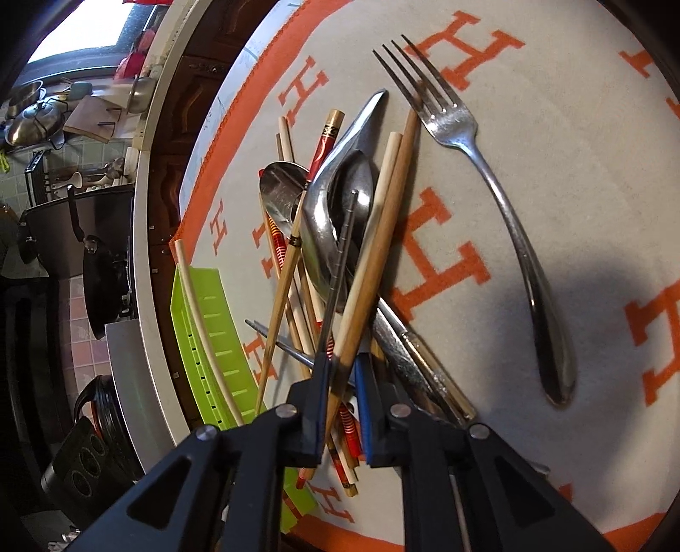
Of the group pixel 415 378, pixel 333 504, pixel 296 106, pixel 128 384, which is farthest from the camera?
pixel 128 384

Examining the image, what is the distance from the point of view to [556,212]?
6.4 centimetres

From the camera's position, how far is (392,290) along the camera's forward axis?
0.117m

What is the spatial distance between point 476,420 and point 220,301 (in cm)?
25.3

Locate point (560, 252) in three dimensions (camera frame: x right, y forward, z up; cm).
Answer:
(7.6, 6.5, 1.4)

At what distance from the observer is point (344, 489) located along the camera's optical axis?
0.151m

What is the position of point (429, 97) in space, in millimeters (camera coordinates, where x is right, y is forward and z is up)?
(39, 86, 86)

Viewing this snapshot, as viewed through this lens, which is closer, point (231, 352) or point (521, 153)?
point (521, 153)

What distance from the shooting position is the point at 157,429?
0.362 metres

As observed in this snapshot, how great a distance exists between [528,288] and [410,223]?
5.6 centimetres

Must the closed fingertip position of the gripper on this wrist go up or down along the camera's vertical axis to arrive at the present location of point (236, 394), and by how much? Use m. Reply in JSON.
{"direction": "down", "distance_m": 0.059}

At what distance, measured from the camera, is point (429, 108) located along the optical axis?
0.088 meters

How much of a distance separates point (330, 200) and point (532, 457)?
14.5cm

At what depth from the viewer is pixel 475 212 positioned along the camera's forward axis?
0.086 m

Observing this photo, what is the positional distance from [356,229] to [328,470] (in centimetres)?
18.3

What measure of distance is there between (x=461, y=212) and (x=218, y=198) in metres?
0.259

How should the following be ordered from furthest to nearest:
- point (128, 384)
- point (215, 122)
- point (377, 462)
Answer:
1. point (128, 384)
2. point (215, 122)
3. point (377, 462)

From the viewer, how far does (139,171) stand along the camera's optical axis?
0.530 metres

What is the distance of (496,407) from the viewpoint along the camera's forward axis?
0.086 metres

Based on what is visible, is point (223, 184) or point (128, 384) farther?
point (128, 384)

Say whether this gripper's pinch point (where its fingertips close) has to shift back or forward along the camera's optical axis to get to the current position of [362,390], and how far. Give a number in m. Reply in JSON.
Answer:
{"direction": "back", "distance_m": 0.037}

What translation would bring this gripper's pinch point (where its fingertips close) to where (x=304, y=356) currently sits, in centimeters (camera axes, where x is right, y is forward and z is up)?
(-2.3, 2.6, -0.3)

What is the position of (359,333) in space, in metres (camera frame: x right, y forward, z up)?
(0.009, 0.115, -0.018)

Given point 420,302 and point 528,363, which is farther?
point 420,302

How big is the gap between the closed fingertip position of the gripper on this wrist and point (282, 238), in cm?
9.3

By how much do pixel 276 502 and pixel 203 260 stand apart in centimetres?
32.4

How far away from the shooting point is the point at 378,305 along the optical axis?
11.6 centimetres
